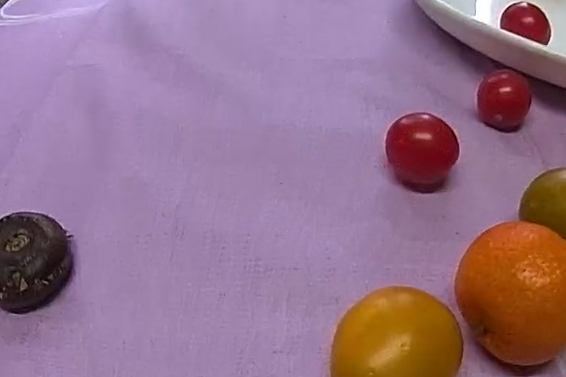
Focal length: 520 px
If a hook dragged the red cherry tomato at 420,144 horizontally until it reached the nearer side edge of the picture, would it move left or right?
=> right
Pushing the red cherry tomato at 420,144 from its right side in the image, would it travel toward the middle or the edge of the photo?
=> the middle
